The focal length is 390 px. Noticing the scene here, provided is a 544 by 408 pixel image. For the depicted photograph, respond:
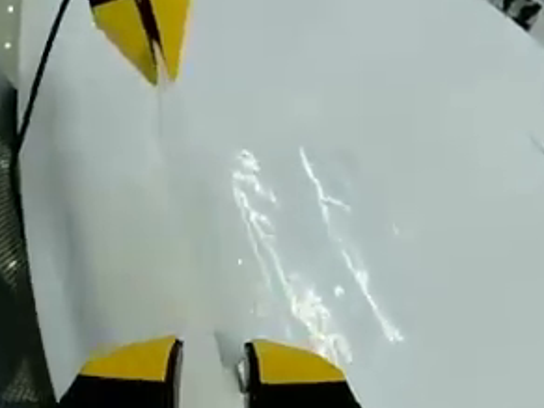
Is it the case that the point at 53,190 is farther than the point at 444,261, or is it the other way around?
the point at 444,261

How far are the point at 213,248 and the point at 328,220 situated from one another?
0.286 feet

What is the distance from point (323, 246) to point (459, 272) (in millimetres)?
117

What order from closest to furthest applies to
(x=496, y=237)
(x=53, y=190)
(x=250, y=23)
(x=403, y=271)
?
(x=53, y=190) → (x=403, y=271) → (x=496, y=237) → (x=250, y=23)

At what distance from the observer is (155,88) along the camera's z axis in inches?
12.61

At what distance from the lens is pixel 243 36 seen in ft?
1.369

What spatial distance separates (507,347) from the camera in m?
0.248

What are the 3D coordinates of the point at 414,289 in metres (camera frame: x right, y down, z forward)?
(0.101, 0.062, 0.262)

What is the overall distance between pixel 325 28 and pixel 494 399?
0.463 metres

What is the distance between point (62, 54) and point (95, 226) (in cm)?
20.4

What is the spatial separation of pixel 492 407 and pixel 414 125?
28.2cm

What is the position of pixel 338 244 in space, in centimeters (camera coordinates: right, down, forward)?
(4.6, 2.9, 26.9)

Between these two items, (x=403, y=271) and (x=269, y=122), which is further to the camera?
(x=269, y=122)

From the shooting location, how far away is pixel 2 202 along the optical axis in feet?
0.764

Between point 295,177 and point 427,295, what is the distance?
0.133 m

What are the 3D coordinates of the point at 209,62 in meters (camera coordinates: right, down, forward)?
(-0.060, -0.139, 0.366)

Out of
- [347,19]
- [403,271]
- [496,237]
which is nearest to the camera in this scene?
[403,271]

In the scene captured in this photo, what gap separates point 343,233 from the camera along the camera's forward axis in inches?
10.89

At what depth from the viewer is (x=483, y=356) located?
0.240m

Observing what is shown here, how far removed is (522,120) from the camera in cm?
49.4

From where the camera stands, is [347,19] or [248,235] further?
[347,19]

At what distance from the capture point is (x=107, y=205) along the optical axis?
23.8 centimetres

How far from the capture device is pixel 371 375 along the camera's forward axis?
0.215 meters
